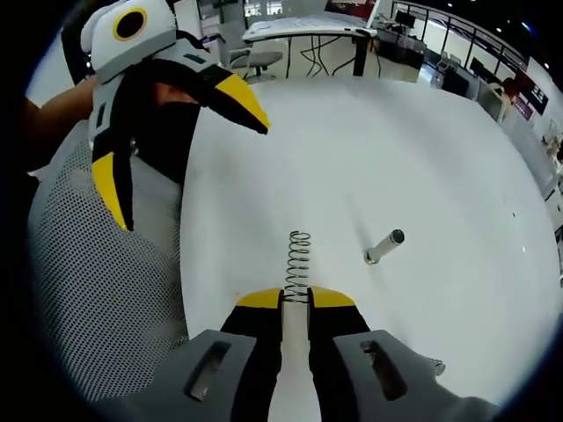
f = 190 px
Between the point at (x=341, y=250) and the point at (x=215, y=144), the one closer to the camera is the point at (x=341, y=250).
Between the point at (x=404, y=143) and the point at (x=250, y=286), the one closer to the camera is the point at (x=250, y=286).
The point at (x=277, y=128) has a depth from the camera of 273 millimeters.
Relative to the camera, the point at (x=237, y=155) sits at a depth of 248 millimeters.
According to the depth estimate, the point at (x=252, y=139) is 263 millimeters from the camera.
